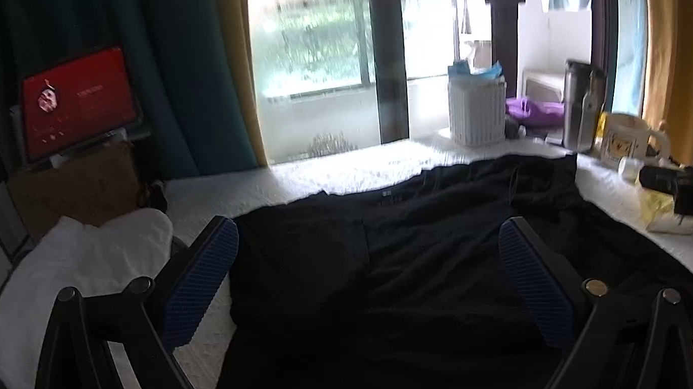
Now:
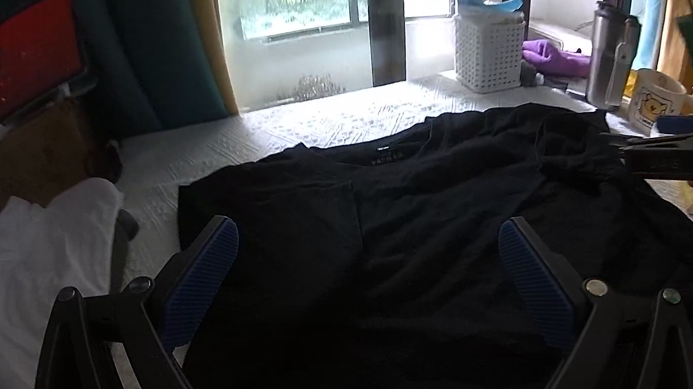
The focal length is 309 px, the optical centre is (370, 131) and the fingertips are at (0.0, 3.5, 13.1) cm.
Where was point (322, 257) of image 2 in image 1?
[339, 268]
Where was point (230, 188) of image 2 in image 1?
[265, 222]
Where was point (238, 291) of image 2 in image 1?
[259, 300]
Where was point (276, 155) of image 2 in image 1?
[303, 199]
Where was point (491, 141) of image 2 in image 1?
[473, 186]
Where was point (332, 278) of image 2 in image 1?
[346, 280]
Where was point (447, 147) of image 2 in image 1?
[437, 191]
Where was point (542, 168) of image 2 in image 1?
[512, 203]
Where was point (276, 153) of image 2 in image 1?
[302, 198]
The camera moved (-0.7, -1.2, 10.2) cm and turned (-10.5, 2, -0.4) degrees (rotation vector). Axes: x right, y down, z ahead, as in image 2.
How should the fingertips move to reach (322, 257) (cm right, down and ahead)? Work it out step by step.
In image 1: (339, 268)
Lens distortion: too large to triangulate
Estimated depth ≈ 23.0 cm
Right of the camera ≈ -3.8 cm
Down from the camera ≈ 10.1 cm
Offset = (right, down, depth) - fingertips = (-3.8, 10.1, 23.0) - (0.0, 3.5, 13.1) = (-3.8, 6.6, 9.9) cm
Between the fingers? no
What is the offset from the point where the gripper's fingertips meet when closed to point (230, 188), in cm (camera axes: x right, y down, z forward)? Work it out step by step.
In image 1: (265, 222)
Lens distortion: too large to triangulate
Estimated depth ≈ 30.1 cm
Right of the camera ≈ -14.9 cm
Down from the camera ≈ 6.1 cm
Offset = (right, down, depth) - fingertips = (-14.9, 6.1, 30.1) - (0.0, 3.5, 13.1) = (-14.9, 2.6, 17.0) cm
Between the fingers? no
